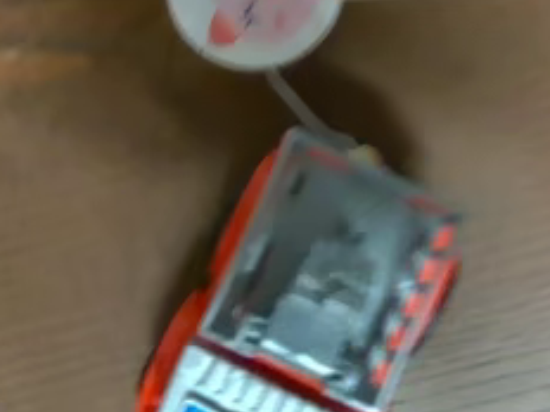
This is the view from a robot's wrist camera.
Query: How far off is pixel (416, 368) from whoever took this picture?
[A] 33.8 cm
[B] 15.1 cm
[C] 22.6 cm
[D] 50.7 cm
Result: C
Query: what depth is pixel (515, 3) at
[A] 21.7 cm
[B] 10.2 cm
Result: A
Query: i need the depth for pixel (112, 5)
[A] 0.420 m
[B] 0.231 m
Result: B
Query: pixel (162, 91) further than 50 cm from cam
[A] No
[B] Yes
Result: A
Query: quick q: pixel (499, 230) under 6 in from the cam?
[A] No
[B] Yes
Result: A
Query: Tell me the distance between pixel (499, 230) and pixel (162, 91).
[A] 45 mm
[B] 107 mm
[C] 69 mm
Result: B
